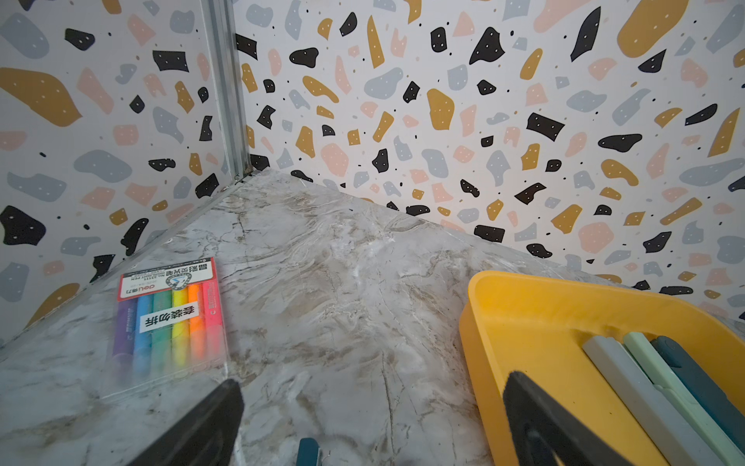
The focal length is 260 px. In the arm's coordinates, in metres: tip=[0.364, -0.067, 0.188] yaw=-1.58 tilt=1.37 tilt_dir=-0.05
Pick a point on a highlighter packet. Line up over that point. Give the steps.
Highlighter packet: at (167, 343)
Where the gripper would land: below the image
Gap right in the image: about -0.164 m
Gap up in the image: about 0.096 m
Image right, in the arm's axes = (cos(yaw), sin(yaw)) = (cos(-1.58), sin(-1.58)) = (-0.009, -1.000)
Image up, in the arm's axes = (-sin(yaw), cos(yaw)) = (1.000, -0.009)
Move = gap right * image right + gap up * image up = -0.164 * (-0.009, -1.000) + 0.096 * (1.000, -0.009) = (0.097, 0.163) m
New position = tip + move = (0.364, -0.067) + (0.097, 0.163) = (0.461, 0.096) m
Distance to move = sqrt(0.097^2 + 0.163^2) = 0.190 m
Lined up to begin with (within 0.02 m)? 0.190 >= 0.02, so no
